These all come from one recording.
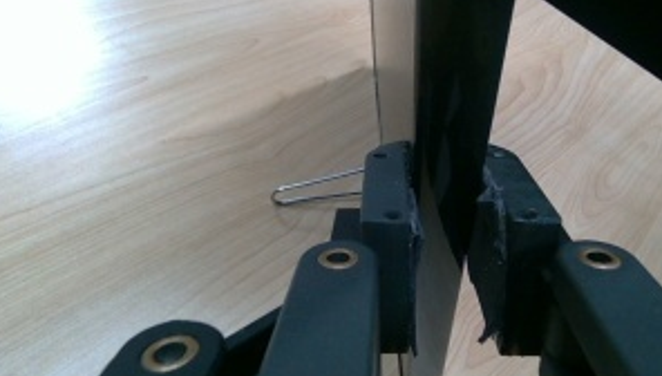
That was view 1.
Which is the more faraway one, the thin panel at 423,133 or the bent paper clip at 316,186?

the bent paper clip

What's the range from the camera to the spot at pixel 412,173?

0.095 m

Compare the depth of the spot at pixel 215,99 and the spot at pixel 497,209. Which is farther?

the spot at pixel 215,99

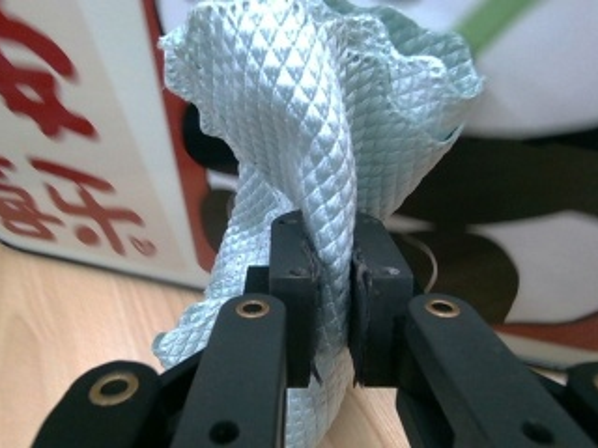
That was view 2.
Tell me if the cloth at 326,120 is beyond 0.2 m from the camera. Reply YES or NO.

NO

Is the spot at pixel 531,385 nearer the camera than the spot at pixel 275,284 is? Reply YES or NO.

YES

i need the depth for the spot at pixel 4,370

0.183 m

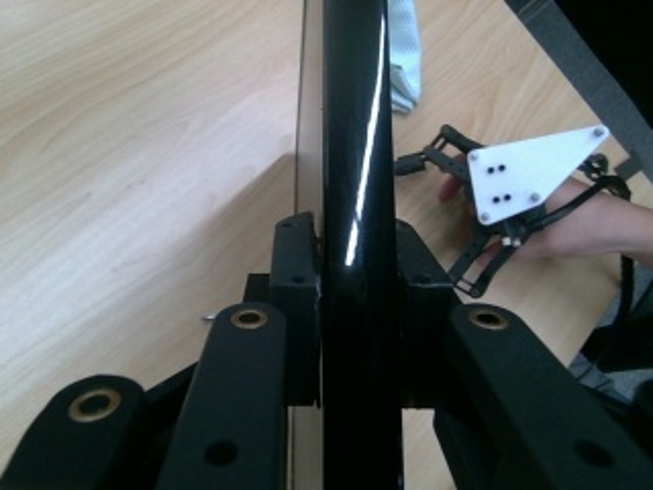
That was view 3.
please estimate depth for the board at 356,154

0.086 m

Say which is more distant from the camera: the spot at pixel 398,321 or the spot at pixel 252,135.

the spot at pixel 252,135

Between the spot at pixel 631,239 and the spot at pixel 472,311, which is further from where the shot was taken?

the spot at pixel 631,239

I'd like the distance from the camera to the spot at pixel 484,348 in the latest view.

0.069 m

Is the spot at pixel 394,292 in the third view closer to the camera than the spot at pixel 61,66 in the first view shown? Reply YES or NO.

YES

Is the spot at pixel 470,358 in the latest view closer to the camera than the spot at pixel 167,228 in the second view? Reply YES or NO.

YES

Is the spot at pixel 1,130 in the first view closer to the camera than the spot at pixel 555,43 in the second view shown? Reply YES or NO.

NO

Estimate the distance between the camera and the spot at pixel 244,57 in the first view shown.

0.391 m

